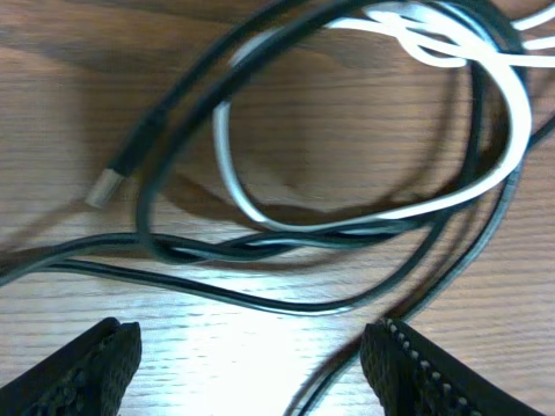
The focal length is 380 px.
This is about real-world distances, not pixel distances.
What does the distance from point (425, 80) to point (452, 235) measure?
61mm

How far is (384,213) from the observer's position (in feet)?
0.477

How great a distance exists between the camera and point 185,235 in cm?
13.2

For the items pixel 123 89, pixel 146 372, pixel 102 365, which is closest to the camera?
pixel 102 365

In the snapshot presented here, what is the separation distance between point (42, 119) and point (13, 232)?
0.039 meters

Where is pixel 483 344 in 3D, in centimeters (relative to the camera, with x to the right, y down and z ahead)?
(8.9, 5.9, 16.8)

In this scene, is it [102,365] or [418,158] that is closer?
[102,365]

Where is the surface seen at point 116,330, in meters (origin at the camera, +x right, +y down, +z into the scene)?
(-0.039, 0.030, 0.089)

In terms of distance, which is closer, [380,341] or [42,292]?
[380,341]

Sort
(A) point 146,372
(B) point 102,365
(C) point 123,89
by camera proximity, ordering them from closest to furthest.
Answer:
(B) point 102,365, (C) point 123,89, (A) point 146,372

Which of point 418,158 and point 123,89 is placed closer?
point 123,89

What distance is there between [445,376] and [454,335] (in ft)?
0.355

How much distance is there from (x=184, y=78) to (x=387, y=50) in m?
0.071

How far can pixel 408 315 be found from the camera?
0.155 m

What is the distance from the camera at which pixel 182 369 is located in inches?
5.57

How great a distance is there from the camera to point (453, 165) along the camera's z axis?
0.148m

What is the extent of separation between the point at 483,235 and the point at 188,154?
4.74 inches

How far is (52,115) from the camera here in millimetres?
116

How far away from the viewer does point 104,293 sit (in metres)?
0.130

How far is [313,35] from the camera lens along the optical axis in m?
0.128

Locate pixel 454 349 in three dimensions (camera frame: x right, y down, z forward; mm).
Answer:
(75, 60, 165)

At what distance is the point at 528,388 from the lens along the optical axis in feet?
0.583

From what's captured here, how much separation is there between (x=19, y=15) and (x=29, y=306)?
95mm
